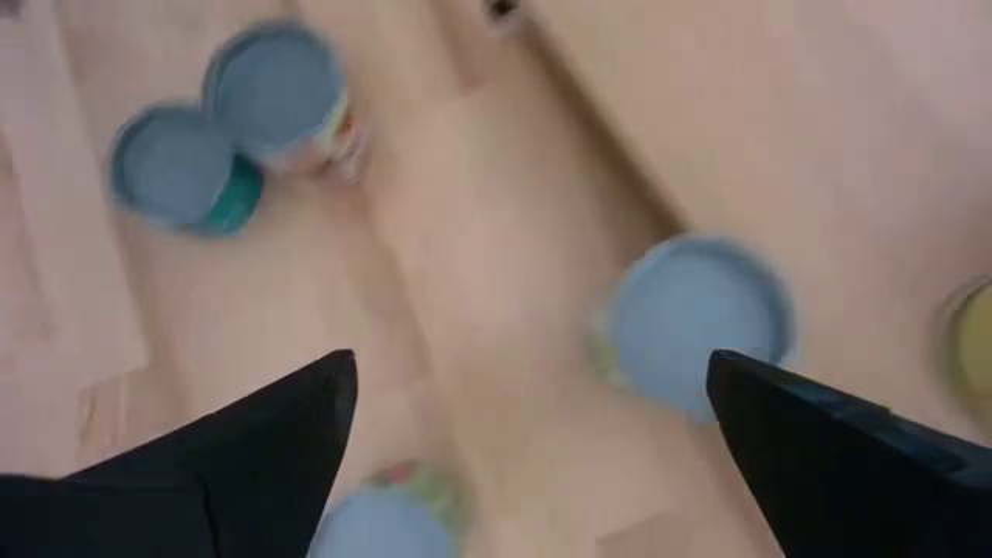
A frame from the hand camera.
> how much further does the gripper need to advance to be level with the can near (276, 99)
15.1 cm
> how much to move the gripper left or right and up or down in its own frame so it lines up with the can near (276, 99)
Left by 11.1 cm, up by 5.4 cm
